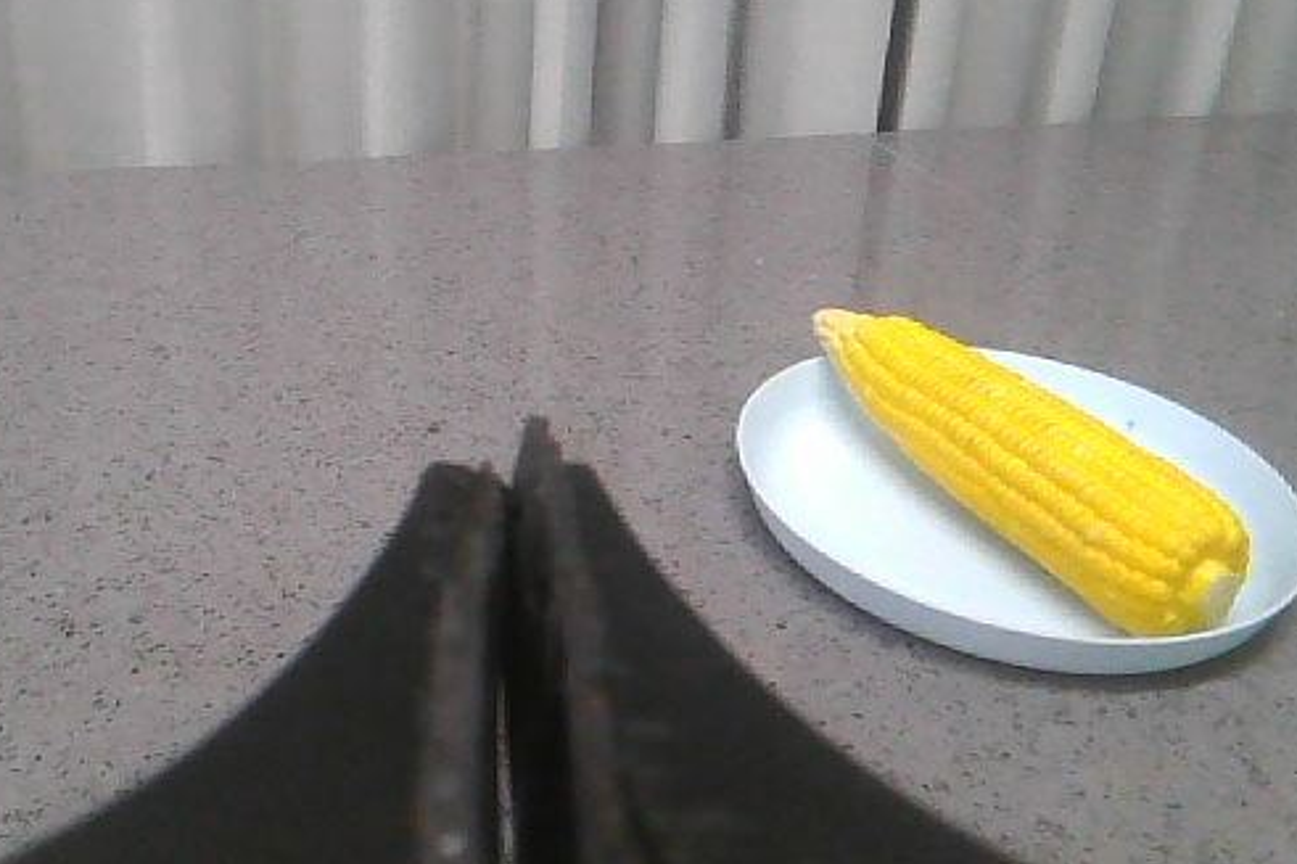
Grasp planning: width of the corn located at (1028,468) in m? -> approximately 0.050 m
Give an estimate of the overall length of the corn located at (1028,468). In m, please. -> approximately 0.178 m
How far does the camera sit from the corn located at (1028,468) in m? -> approximately 0.414 m
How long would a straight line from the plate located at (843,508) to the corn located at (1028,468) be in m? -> approximately 0.064 m
